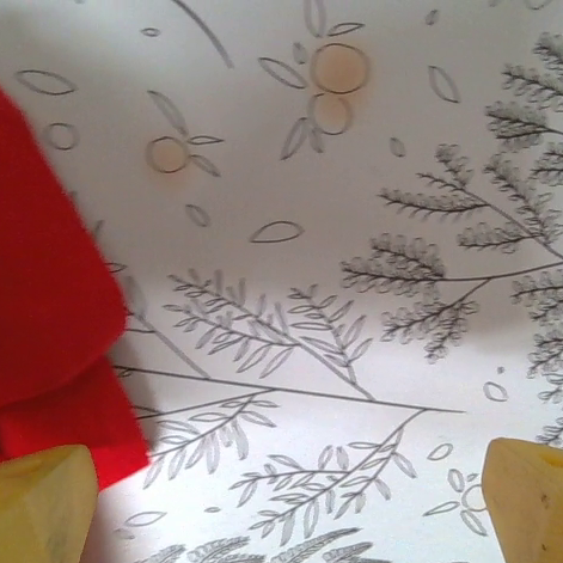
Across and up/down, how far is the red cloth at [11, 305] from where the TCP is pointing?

5.9 centimeters left, 2.7 centimeters up

